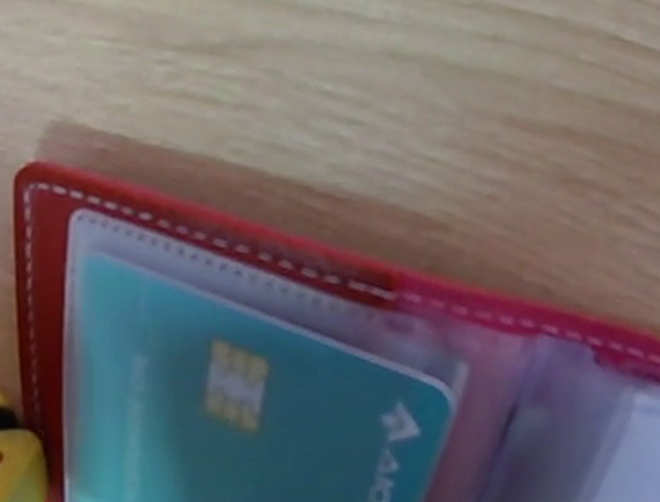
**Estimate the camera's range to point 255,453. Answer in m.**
0.089 m

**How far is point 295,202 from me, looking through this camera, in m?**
0.089 m

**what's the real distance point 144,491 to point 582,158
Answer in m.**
0.078 m

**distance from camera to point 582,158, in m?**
0.076 m

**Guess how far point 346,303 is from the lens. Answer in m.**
0.082 m

